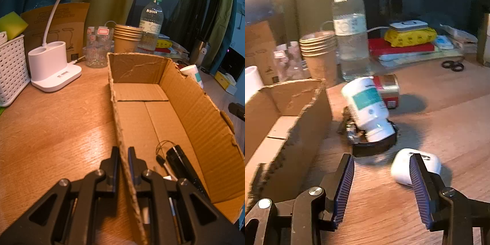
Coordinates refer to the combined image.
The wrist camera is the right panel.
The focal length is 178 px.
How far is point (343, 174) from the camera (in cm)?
9.1
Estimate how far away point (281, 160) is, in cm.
13.3
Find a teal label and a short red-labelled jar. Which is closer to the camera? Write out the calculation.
Teal label: at (368, 108), depth ≈ 19.9 cm
Short red-labelled jar: at (388, 90), depth ≈ 25.8 cm
Depths: 19.9 < 25.8
Closer to the camera: teal label
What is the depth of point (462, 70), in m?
0.396
